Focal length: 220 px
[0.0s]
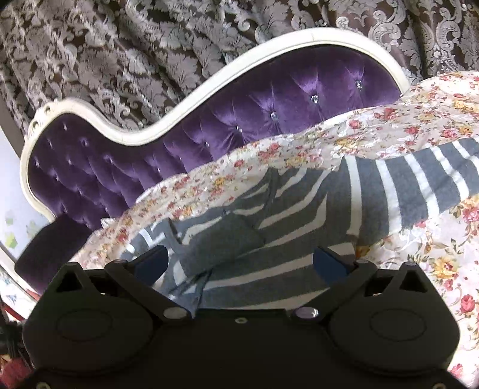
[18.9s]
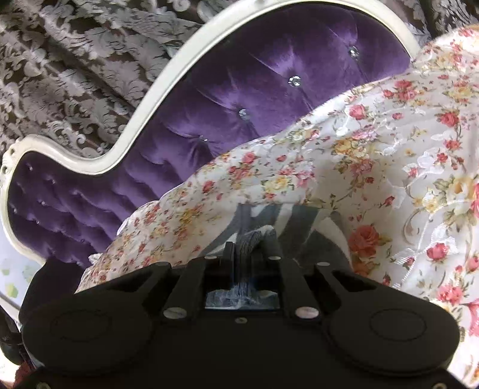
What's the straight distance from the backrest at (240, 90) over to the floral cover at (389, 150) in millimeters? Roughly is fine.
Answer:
Approximately 219 mm
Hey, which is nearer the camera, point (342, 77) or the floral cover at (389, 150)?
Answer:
The floral cover at (389, 150)
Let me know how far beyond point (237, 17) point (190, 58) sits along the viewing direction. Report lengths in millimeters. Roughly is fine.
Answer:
Approximately 51 mm
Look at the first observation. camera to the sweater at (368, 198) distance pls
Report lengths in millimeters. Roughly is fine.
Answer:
Approximately 203 mm
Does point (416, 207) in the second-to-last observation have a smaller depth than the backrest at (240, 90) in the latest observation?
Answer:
Yes
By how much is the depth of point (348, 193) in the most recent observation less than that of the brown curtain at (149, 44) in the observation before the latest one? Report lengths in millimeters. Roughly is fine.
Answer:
244 mm
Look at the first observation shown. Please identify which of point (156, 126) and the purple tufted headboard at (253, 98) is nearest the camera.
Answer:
The purple tufted headboard at (253, 98)
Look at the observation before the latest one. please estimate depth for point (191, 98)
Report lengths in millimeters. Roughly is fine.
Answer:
Approximately 500 mm
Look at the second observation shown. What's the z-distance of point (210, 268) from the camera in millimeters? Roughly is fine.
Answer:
Approximately 91 mm
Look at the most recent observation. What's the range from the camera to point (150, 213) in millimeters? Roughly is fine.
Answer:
Approximately 453 mm
